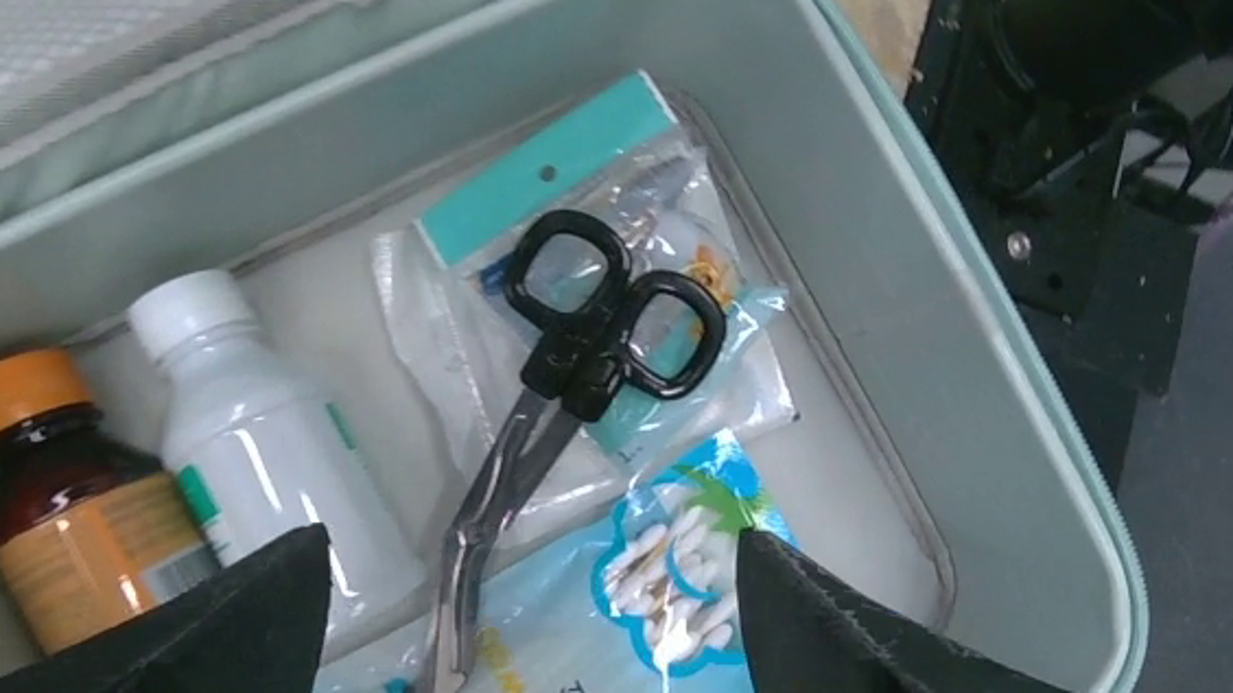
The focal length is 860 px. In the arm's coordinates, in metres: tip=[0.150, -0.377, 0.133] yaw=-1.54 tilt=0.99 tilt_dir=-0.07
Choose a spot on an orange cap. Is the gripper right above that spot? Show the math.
Orange cap: at (12, 390)
Spot straight below the gripper: (496, 539)
Offset right in the image ≈ -0.119 m
Offset up in the image ≈ 0.036 m
Image right, in the arm's axes = (cos(yaw), sin(yaw)) = (cos(-1.54), sin(-1.54)) = (0.031, -1.000)
Image up, in the arm's axes = (-sin(yaw), cos(yaw)) = (1.000, 0.031)
Move = offset right · image right + offset up · image up = -0.119 · (0.031, -1.000) + 0.036 · (1.000, 0.031) = (0.032, 0.120) m
New position = tip + move = (0.150, -0.377) + (0.032, 0.120) = (0.182, -0.257) m
Length of the move = √(0.032² + 0.120²) = 0.124 m
Lined up (within 0.02 m)? 0.124 ≥ 0.02, so no
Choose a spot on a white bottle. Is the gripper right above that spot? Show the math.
White bottle: at (254, 449)
Spot straight below the gripper: (496, 539)
Offset right in the image ≈ -0.060 m
Offset up in the image ≈ 0.022 m
Image right, in the arm's axes = (cos(yaw), sin(yaw)) = (cos(-1.54), sin(-1.54)) = (0.031, -1.000)
Image up, in the arm's axes = (-sin(yaw), cos(yaw)) = (1.000, 0.031)
Move = offset right · image right + offset up · image up = -0.060 · (0.031, -1.000) + 0.022 · (1.000, 0.031) = (0.020, 0.061) m
New position = tip + move = (0.150, -0.377) + (0.020, 0.061) = (0.170, -0.316) m
Length of the move = √(0.020² + 0.061²) = 0.064 m
Lined up (within 0.02 m)? 0.064 ≥ 0.02, so no
